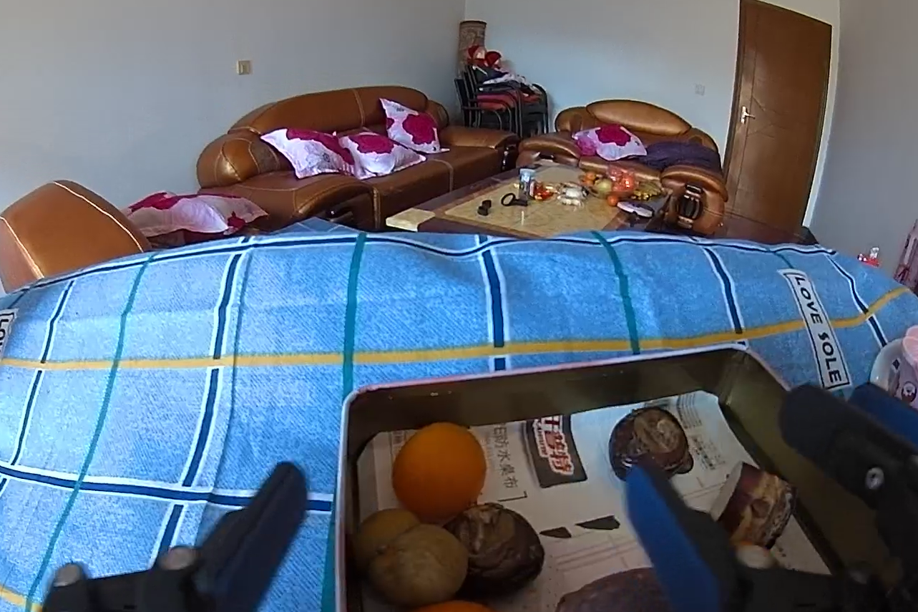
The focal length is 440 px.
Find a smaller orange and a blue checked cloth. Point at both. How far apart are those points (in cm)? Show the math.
Smaller orange: pixel (439, 467), depth ≈ 15.7 cm
Blue checked cloth: pixel (149, 386), depth ≈ 20.3 cm
Gap across the image ≈ 17.3 cm
Depth gap = 20.3 - 15.7 = 4.6 cm
Total distance = √(gap across the image² + depth gap²) = √(17.3² + 4.6²) = 17.9 cm
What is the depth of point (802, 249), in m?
0.286
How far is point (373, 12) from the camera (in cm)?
252.4
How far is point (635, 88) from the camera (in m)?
3.180
